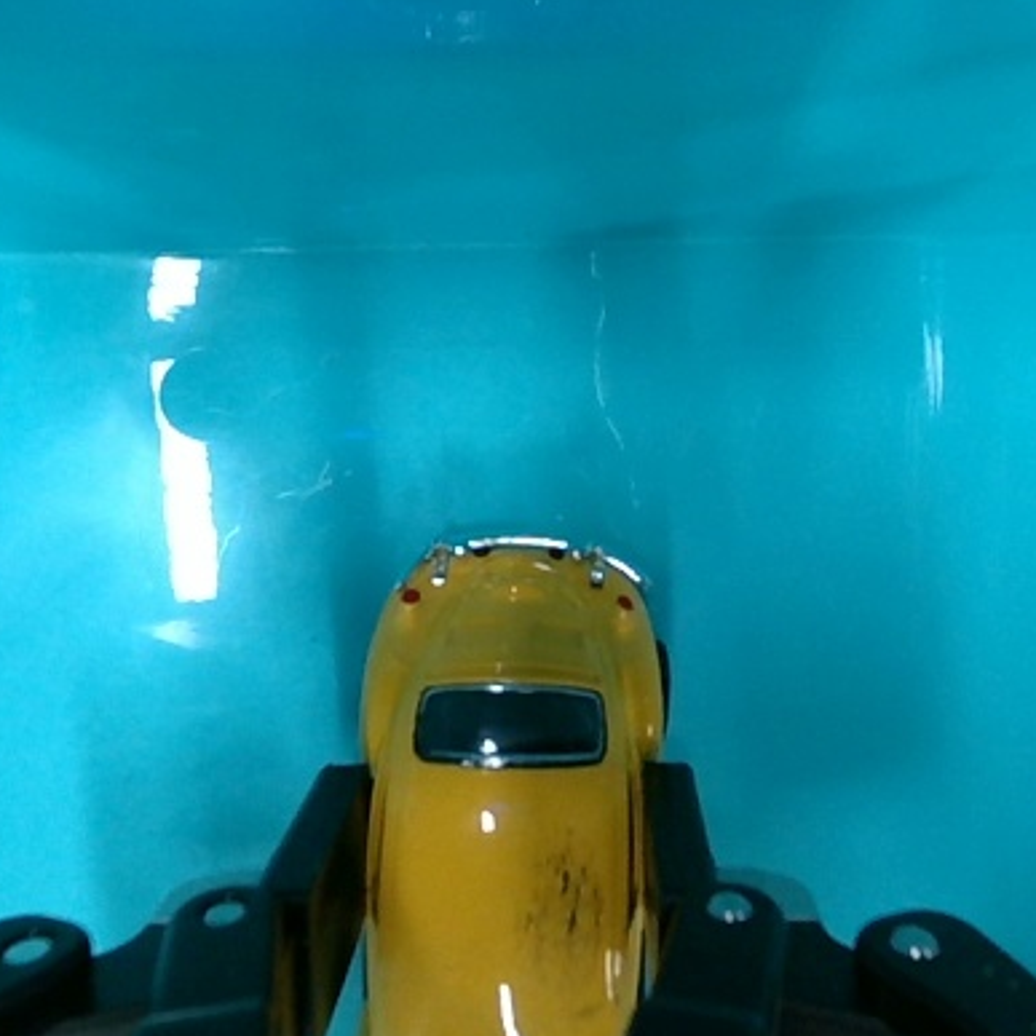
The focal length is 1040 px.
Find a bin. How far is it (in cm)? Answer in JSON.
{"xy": [924, 285], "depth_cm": 18.2}
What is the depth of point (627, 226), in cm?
16.4
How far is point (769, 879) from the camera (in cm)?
18.1
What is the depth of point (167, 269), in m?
0.16
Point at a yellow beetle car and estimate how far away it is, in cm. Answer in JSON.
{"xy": [515, 678], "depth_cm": 14.3}
